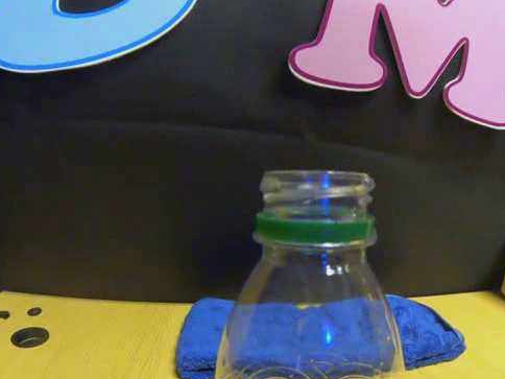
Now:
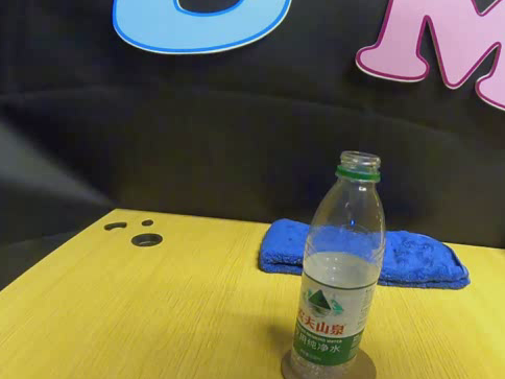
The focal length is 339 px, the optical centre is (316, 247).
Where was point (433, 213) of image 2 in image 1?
[398, 264]
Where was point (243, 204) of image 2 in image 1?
[152, 279]
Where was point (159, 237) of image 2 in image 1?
[45, 333]
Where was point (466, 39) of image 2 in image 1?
[429, 33]
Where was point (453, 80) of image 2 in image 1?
[417, 87]
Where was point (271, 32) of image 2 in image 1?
[171, 31]
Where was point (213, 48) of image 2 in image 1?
[93, 59]
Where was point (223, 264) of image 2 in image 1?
[128, 371]
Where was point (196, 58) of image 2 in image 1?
[76, 77]
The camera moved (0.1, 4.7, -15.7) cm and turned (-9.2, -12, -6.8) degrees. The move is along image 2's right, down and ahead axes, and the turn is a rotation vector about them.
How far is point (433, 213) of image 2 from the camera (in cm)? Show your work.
Same point in image 1: (398, 264)
Lens distortion: too large to triangulate
Depth ≈ 61.1 cm
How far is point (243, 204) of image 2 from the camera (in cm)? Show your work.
Same point in image 1: (152, 279)
Lens distortion: too large to triangulate
Depth ≈ 58.1 cm
